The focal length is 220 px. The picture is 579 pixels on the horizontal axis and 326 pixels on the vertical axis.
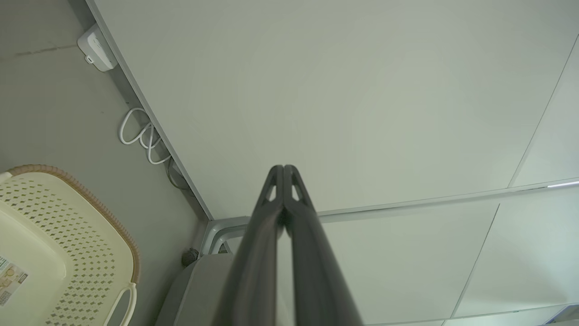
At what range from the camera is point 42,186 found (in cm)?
32.3

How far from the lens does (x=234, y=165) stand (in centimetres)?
76.7

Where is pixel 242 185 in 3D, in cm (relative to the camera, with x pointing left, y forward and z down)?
(16.9, 82.0, 10.7)

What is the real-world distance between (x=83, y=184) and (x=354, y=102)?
28.12 inches

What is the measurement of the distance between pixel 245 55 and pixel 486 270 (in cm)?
147.0

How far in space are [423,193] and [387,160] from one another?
0.761 ft

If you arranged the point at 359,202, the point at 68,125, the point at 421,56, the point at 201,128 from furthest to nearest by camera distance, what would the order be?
the point at 359,202 > the point at 201,128 > the point at 421,56 > the point at 68,125

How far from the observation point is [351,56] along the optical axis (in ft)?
1.848

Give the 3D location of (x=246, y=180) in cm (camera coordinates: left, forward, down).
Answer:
(15.3, 80.7, 8.7)

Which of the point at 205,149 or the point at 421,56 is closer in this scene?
the point at 421,56

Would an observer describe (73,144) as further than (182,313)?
No

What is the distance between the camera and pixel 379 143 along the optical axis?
2.332ft

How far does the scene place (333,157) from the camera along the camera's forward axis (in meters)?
0.743

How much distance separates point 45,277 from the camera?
0.381 metres

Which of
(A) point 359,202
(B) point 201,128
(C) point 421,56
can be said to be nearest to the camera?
(C) point 421,56

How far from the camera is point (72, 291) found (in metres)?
0.398

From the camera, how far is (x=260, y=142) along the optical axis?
2.339 feet

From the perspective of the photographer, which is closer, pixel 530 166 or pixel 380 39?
pixel 380 39

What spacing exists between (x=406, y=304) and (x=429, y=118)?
126.8cm

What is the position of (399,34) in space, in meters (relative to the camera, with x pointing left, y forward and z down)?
(-0.270, 0.530, -0.299)

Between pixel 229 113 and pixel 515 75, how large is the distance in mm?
808

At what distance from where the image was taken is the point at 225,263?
0.691 m

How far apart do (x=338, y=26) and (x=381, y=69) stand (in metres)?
0.159
